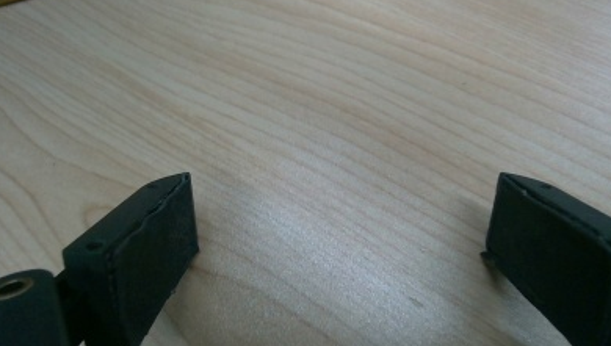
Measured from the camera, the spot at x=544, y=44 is thirteen centimetres away.
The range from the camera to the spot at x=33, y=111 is twelve centimetres.
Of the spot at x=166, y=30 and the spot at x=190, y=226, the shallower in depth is the spot at x=190, y=226.
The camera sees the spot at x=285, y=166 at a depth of eleven centimetres.
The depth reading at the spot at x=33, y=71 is thirteen centimetres.
